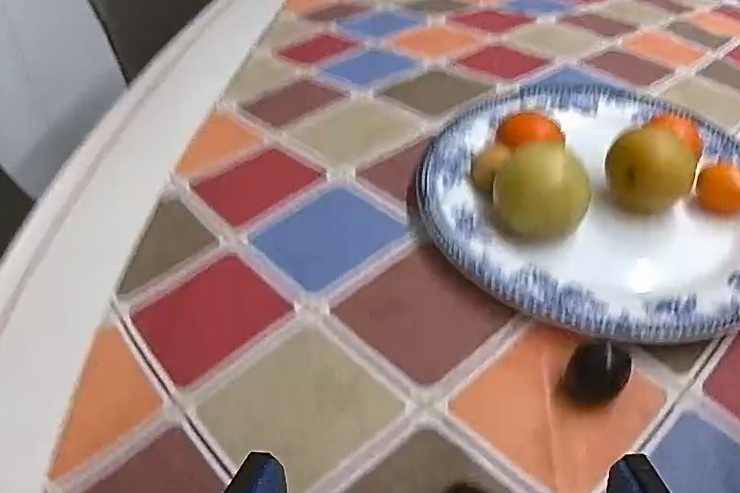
The large yellow-green fruit @ (540, 189) is approximately 5 centimeters in width.
Looking at the small tan fruit @ (485, 164) and the large yellow-green fruit @ (540, 189), the one further back is the small tan fruit.
